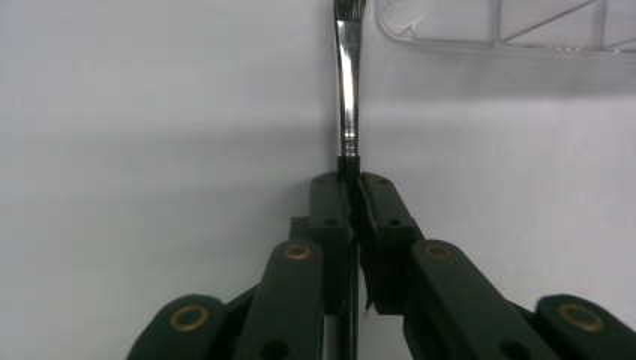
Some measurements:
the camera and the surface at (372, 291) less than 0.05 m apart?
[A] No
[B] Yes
[A] No
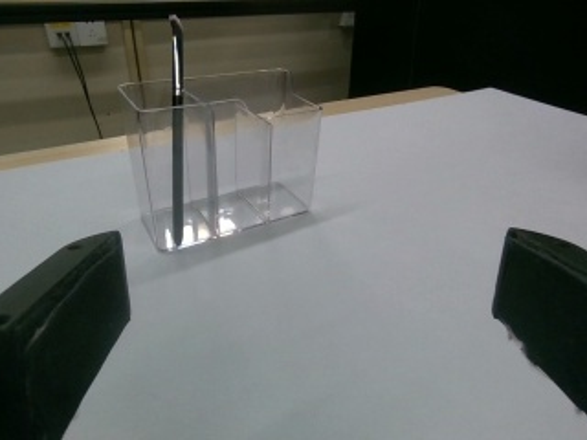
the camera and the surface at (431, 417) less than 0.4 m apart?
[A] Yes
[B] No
[A] Yes
